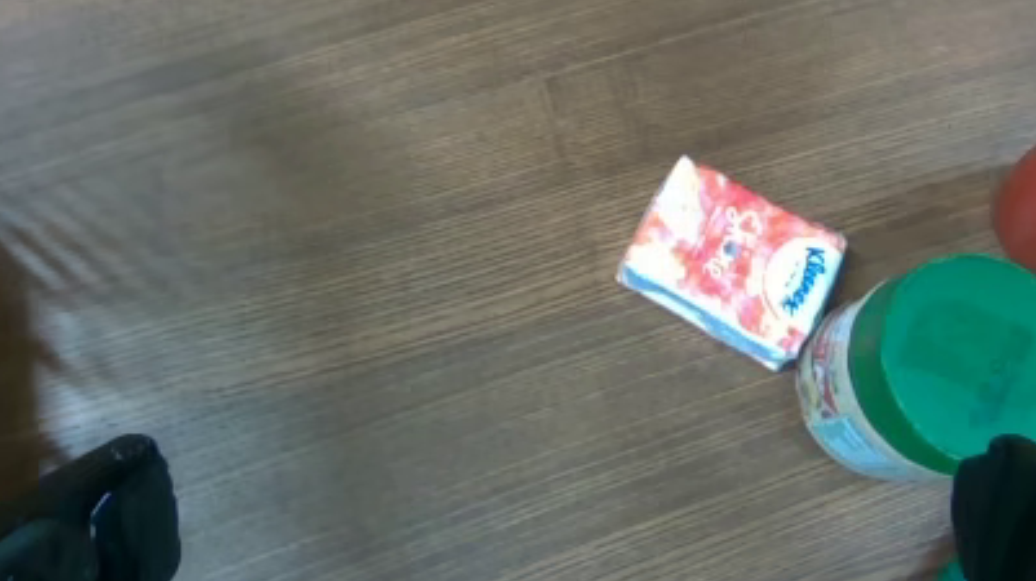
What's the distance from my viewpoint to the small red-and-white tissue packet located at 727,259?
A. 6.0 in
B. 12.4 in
B
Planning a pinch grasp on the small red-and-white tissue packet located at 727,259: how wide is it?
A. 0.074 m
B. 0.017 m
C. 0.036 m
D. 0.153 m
A
